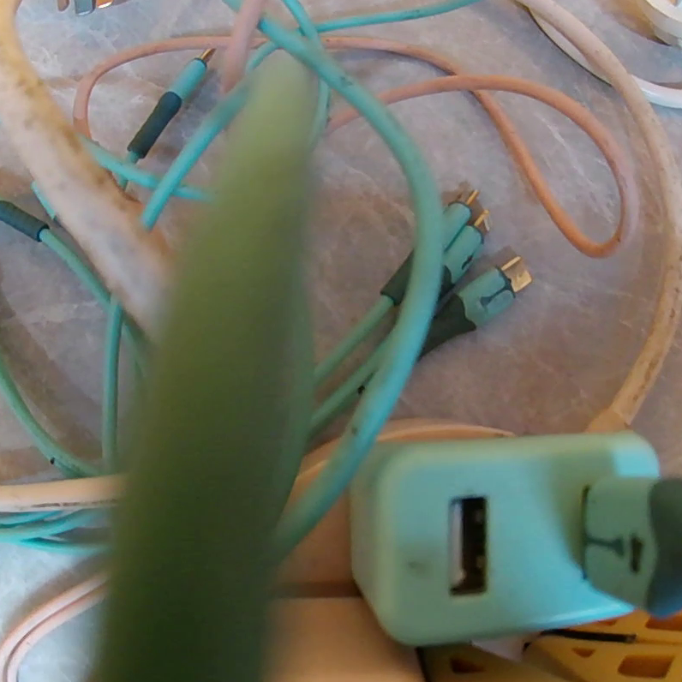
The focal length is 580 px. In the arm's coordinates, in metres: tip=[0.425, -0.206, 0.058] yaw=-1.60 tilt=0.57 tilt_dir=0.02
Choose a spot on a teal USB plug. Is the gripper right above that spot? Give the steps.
Teal USB plug: pixel (468, 537)
Where the gripper would land: (286, 630)
Gap right in the picture: about 0.023 m
Gap up in the picture: about 0.023 m
Picture right, in the arm's axes = (cos(yaw), sin(yaw)) = (cos(-1.60), sin(-1.60)) = (-0.029, -1.000)
Picture up, in the arm's axes = (-sin(yaw), cos(yaw)) = (1.000, -0.029)
Move = gap right * picture right + gap up * picture up = 0.023 * (-0.029, -1.000) + 0.023 * (1.000, -0.029) = (0.022, -0.024) m
New position = tip + move = (0.425, -0.206) + (0.022, -0.024) = (0.447, -0.230) m
Length of the move = sqrt(0.022^2 + (-0.024)^2) = 0.033 m
Lined up (within 0.02 m)? 0.033 >= 0.02, so no
